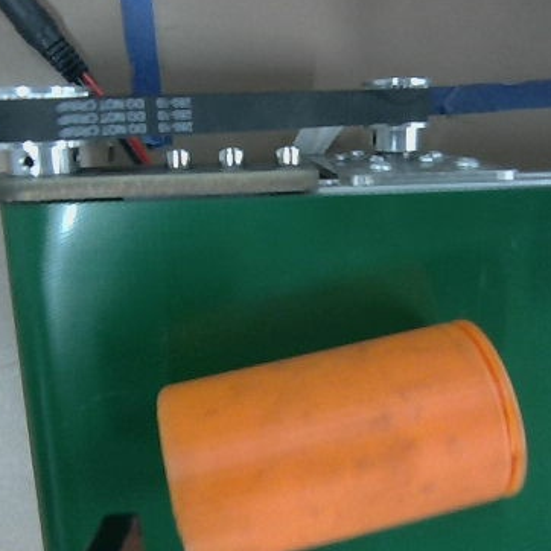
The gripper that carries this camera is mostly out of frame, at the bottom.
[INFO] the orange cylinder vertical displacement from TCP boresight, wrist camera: up by 1.8cm
